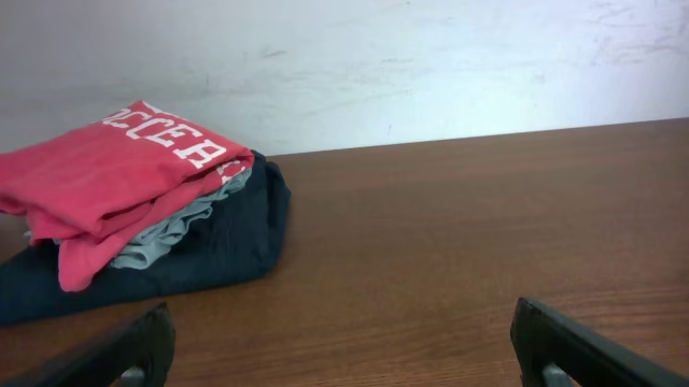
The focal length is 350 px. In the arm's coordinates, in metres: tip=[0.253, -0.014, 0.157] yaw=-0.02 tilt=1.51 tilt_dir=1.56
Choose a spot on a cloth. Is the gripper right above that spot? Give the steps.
Cloth: pixel (97, 183)
Where the gripper would land: below the image
Offset right in the image ≈ -0.218 m
Offset up in the image ≈ 0.198 m
Image right, in the arm's axes = (cos(yaw), sin(yaw)) = (cos(-0.02), sin(-0.02)) = (1.000, -0.020)
Image up, in the arm's axes = (-sin(yaw), cos(yaw)) = (0.020, 1.000)
Move = offset right × image right + offset up × image up = -0.218 × (1.000, -0.020) + 0.198 × (0.020, 1.000) = (-0.214, 0.202) m
Target = tip + move = (0.253, -0.014) + (-0.214, 0.202) = (0.039, 0.188) m
Distance to move = √((-0.214)² + 0.202²) = 0.294 m
Lined up (within 0.02 m)? 0.294 ≥ 0.02, so no
